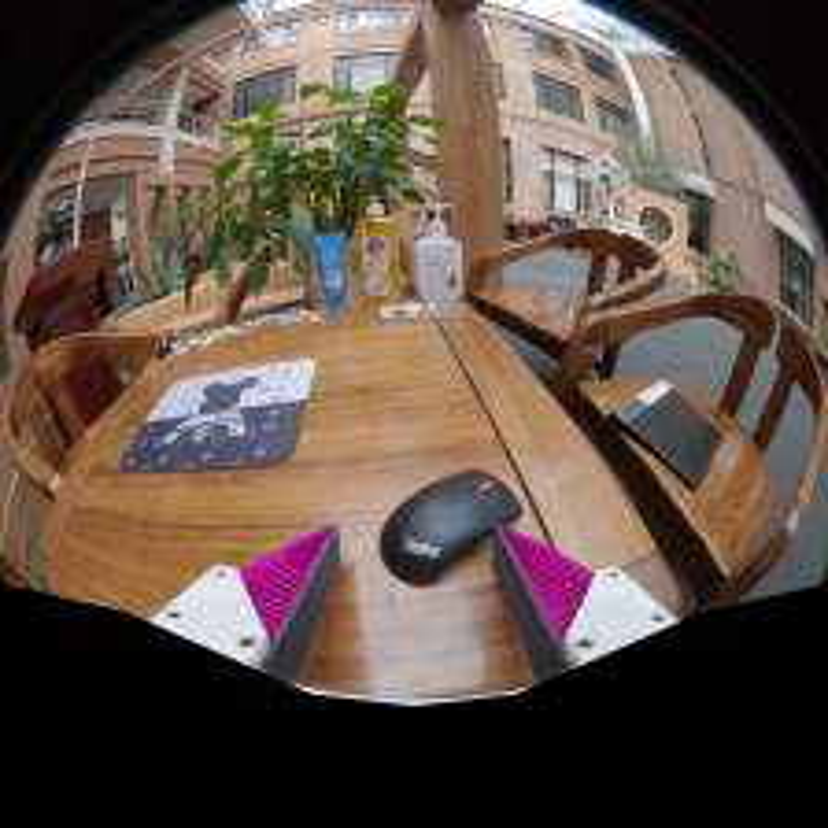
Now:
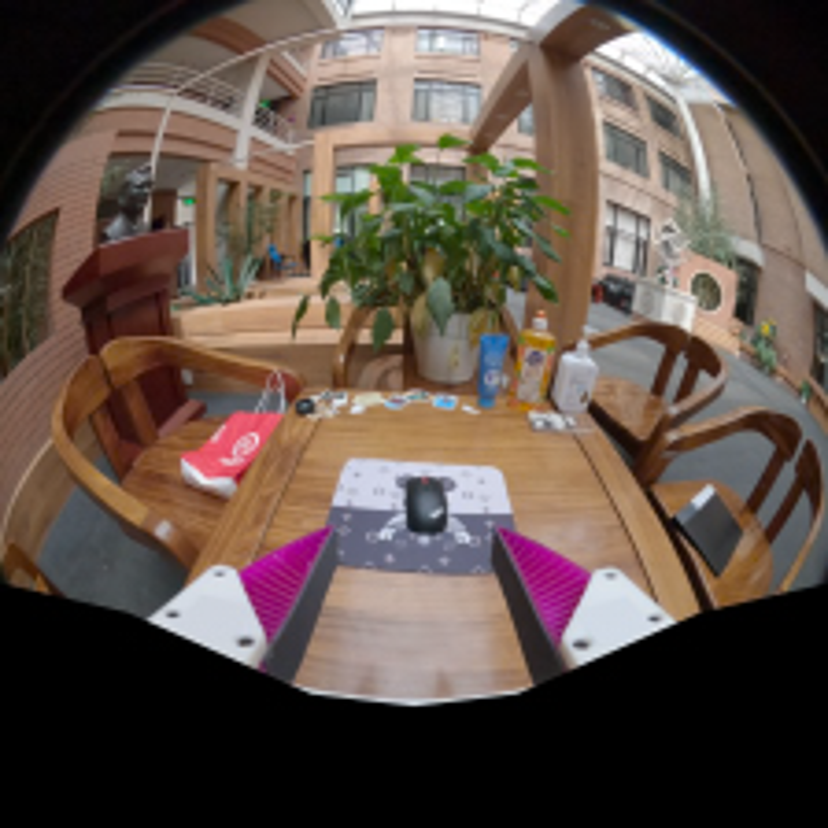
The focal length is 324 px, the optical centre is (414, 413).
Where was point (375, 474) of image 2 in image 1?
[189, 389]
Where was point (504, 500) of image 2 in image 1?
[304, 388]
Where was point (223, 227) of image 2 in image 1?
[155, 231]
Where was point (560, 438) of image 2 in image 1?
[415, 324]
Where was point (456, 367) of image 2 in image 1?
hidden
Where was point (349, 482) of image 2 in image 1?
[166, 400]
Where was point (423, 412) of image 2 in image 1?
[267, 330]
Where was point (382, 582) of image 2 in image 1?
[150, 482]
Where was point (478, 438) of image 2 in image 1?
[309, 338]
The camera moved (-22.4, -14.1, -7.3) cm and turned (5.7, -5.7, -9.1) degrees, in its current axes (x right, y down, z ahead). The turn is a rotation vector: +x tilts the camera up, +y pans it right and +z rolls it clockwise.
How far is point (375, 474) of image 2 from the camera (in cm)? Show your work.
Same point in image 1: (189, 389)
Lens distortion: too large to triangulate
Depth by eye ≈ 50.0 cm
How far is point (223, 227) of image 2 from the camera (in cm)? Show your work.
Same point in image 1: (155, 231)
Lens distortion: too large to triangulate
Depth by eye ≈ 440.2 cm
